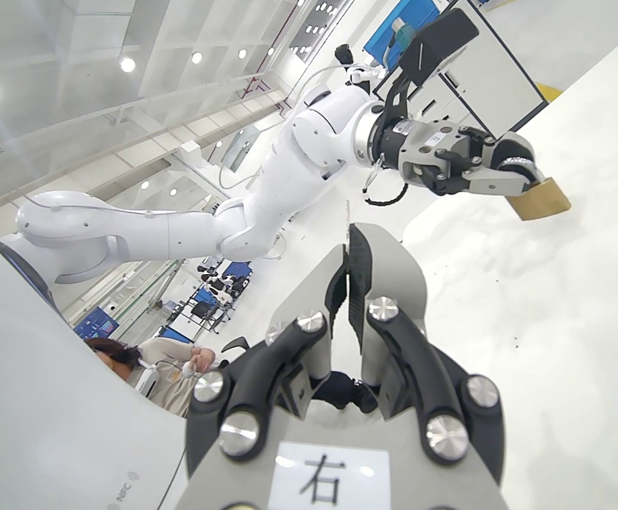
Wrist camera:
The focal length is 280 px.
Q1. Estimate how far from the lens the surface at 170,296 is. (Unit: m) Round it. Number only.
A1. 5.2

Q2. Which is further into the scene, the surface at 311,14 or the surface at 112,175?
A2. surface at 311,14

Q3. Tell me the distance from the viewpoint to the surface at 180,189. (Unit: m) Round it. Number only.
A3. 5.8

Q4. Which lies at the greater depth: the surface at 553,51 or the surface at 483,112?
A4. surface at 553,51

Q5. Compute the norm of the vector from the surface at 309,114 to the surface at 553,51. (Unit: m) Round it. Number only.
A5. 3.0

